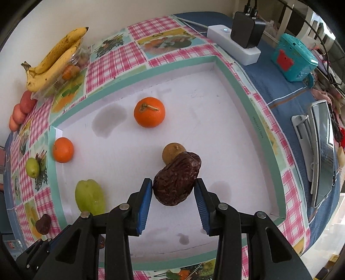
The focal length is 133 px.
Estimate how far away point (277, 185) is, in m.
0.11
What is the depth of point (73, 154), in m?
0.17
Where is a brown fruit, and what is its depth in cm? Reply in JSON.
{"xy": [172, 153], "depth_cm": 13.0}
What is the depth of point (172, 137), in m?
0.15
